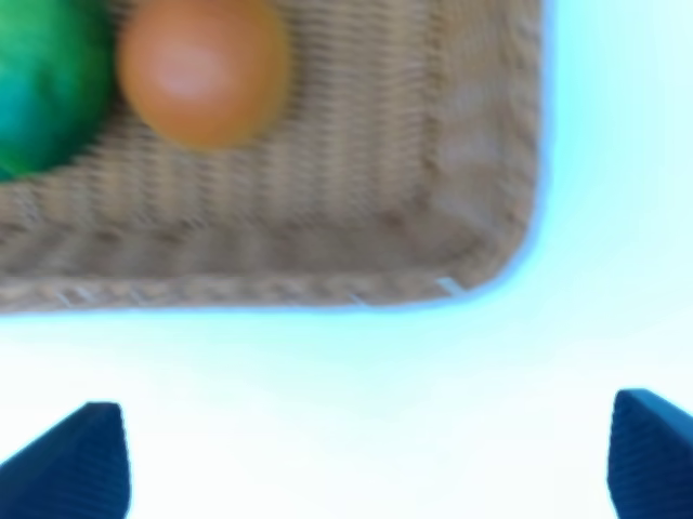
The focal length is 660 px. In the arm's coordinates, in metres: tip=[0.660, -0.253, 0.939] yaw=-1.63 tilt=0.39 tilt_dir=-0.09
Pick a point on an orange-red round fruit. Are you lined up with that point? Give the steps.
Orange-red round fruit: pixel (206, 64)
Where the gripper would land: (335, 319)
Error right in the picture ≈ -0.051 m
Error up in the picture ≈ 0.103 m
Picture right, in the arm's axes = (cos(yaw), sin(yaw)) = (cos(-1.63), sin(-1.63)) = (-0.059, -0.998)
Picture up, in the arm's axes = (-sin(yaw), cos(yaw)) = (0.998, -0.059)
Move = error right · picture right + error up · picture up = -0.051 · (-0.059, -0.998) + 0.103 · (0.998, -0.059) = (0.106, 0.045) m
Target = tip + move = (0.660, -0.253) + (0.106, 0.045) = (0.766, -0.208) m
Length of the move = √(0.106² + 0.045²) = 0.115 m
Lined up (within 0.02 m)? 0.115 ≥ 0.02, so no
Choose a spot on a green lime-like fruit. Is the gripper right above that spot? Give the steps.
Green lime-like fruit: pixel (56, 42)
Where the gripper would land: (335, 319)
Error right in the picture ≈ -0.105 m
Error up in the picture ≈ 0.109 m
Picture right, in the arm's axes = (cos(yaw), sin(yaw)) = (cos(-1.63), sin(-1.63)) = (-0.059, -0.998)
Picture up, in the arm's axes = (-sin(yaw), cos(yaw)) = (0.998, -0.059)
Move = error right · picture right + error up · picture up = -0.105 · (-0.059, -0.998) + 0.109 · (0.998, -0.059) = (0.115, 0.098) m
Target = tip + move = (0.660, -0.253) + (0.115, 0.098) = (0.775, -0.155) m
Length of the move = √(0.115² + 0.098²) = 0.151 m
Lined up (within 0.02 m)? 0.151 ≥ 0.02, so no
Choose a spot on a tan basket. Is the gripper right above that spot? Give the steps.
Tan basket: pixel (388, 194)
Where the gripper would land: (335, 319)
Error right in the picture ≈ 0.024 m
Error up in the picture ≈ 0.059 m
Picture right, in the arm's axes = (cos(yaw), sin(yaw)) = (cos(-1.63), sin(-1.63)) = (-0.059, -0.998)
Picture up, in the arm's axes = (-sin(yaw), cos(yaw)) = (0.998, -0.059)
Move = error right · picture right + error up · picture up = 0.024 · (-0.059, -0.998) + 0.059 · (0.998, -0.059) = (0.057, -0.027) m
Target = tip + move = (0.660, -0.253) + (0.057, -0.027) = (0.717, -0.280) m
Length of the move = √(0.057² + (-0.027)²) = 0.063 m
Lined up (within 0.02 m)? 0.063 ≥ 0.02, so no
